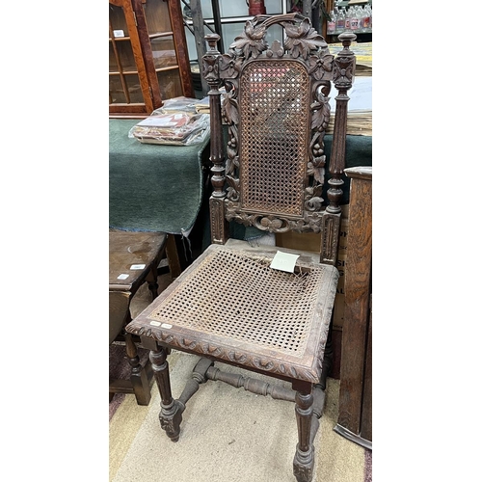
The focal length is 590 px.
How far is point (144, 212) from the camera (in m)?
1.995
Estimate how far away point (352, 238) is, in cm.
156.7
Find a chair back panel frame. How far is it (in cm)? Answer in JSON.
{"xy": [278, 129], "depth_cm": 168.7}
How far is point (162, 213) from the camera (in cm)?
196.9
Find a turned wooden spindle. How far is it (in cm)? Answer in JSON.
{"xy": [340, 119], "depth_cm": 159.5}
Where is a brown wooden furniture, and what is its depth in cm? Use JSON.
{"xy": [358, 315], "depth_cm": 162.3}
